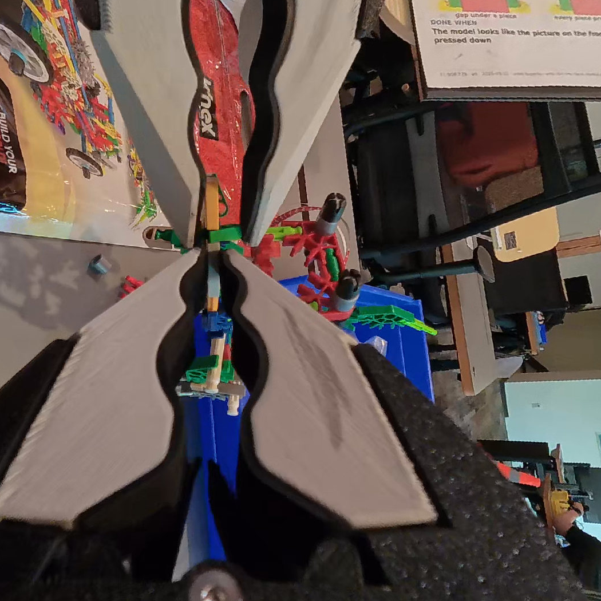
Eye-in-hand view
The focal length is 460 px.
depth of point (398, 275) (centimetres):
159.6
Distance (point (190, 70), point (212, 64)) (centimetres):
32.4
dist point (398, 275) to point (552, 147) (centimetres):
54.1
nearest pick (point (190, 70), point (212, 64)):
point (190, 70)
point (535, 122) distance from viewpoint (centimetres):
125.1
